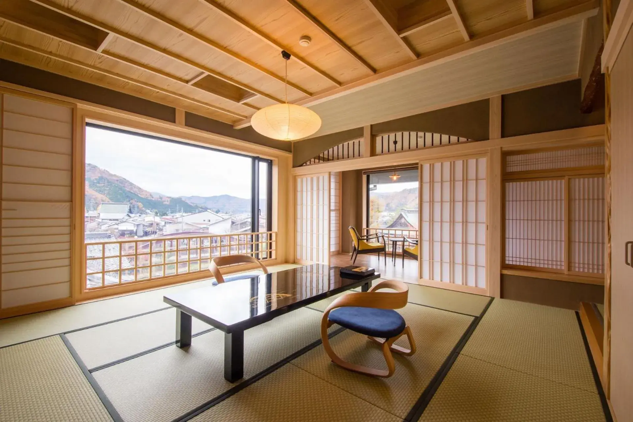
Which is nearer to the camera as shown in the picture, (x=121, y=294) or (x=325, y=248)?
(x=121, y=294)

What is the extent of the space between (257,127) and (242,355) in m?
2.03

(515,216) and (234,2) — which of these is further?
(515,216)

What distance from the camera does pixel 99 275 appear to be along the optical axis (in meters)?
3.64

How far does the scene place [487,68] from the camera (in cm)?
300

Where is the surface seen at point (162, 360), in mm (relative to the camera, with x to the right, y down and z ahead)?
(-1120, 1087, 1998)

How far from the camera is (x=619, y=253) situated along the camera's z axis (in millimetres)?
1418

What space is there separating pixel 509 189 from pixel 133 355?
4.42 m

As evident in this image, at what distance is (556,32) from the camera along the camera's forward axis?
7.87 feet

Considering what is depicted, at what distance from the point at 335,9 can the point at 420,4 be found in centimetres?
71

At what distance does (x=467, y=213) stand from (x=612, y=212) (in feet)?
7.68

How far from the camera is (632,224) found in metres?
1.22

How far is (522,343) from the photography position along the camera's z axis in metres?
2.29

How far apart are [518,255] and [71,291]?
5.50 meters

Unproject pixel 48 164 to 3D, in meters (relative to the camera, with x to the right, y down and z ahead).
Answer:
(-2.96, -0.51, 3.03)

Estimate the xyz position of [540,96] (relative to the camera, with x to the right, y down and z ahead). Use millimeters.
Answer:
(2634, -1343, 3225)

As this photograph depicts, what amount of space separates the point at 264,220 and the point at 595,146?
5051 millimetres

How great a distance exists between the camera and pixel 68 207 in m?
3.16

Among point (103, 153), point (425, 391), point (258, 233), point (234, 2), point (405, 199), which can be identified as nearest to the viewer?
point (425, 391)

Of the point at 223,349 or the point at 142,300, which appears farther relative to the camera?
the point at 142,300

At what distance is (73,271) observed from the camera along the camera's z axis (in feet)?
10.4

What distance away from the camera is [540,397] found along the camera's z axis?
1.63 metres

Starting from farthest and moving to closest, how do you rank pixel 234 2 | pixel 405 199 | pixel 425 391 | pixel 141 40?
pixel 405 199 → pixel 141 40 → pixel 234 2 → pixel 425 391
